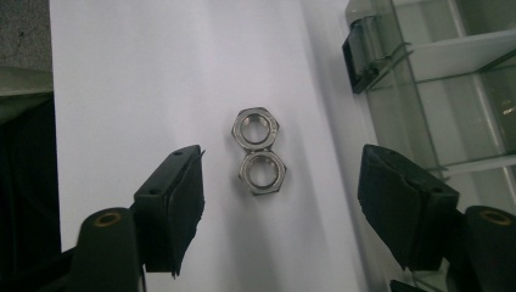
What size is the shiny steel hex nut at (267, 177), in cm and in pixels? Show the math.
True size ≈ 2.2 cm
Edges: (246, 156), (279, 189)
Size in pixels = √((279 − 246)² + (189 − 156)²) = 47 px
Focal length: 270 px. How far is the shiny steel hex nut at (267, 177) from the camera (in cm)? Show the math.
Depth = focal length × true size ÷ size in pixels = 270 × 2.2 ÷ 47 = 12.6 cm
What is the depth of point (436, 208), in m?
0.07
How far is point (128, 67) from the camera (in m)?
0.14
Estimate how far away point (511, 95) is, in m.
0.13
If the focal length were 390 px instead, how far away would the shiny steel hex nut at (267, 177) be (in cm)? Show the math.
Depth = focal length × true size ÷ size in pixels = 390 × 2.2 ÷ 47 = 18.3 cm
